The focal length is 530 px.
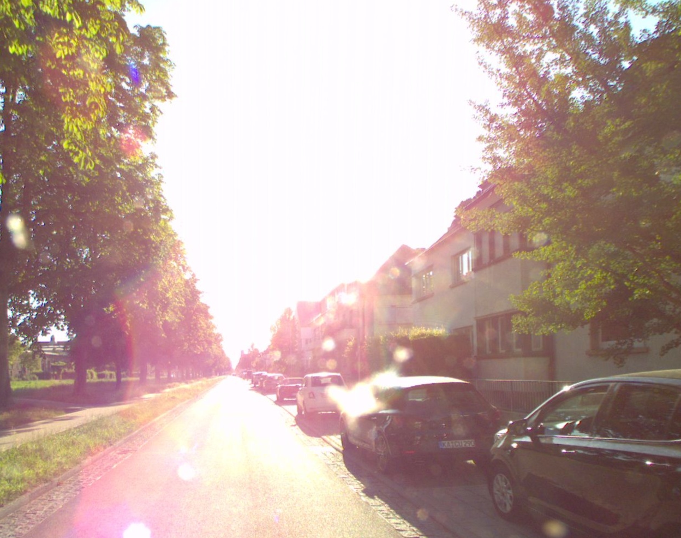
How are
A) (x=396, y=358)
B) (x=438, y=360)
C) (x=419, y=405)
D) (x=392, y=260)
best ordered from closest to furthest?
1. (x=419, y=405)
2. (x=438, y=360)
3. (x=396, y=358)
4. (x=392, y=260)

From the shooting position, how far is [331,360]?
43122mm

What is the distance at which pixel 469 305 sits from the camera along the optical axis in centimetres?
2284

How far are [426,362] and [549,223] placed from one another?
1021 centimetres

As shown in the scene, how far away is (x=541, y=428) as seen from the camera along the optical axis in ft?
17.0

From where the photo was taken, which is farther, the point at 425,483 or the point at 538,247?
the point at 538,247

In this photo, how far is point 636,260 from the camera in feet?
30.5

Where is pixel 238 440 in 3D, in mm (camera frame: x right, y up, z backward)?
(-2325, -3877, -11692)

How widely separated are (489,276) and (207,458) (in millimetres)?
13219

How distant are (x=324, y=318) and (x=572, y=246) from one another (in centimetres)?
4696

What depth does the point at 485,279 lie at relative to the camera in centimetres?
2008

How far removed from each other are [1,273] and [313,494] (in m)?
16.2

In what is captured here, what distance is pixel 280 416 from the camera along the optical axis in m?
18.2

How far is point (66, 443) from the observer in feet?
32.6

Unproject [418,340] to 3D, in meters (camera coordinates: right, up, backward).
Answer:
(2.71, -2.64, -20.16)

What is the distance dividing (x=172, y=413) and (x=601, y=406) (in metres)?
17.8

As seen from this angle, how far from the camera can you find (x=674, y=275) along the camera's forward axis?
9388mm

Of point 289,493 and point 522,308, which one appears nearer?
point 289,493

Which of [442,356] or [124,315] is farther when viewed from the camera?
[124,315]

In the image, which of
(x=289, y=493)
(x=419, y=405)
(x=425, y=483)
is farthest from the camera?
(x=419, y=405)

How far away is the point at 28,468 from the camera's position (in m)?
6.91

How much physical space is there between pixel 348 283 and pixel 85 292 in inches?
1008

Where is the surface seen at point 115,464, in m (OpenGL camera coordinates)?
(-3.95, -3.35, -8.43)
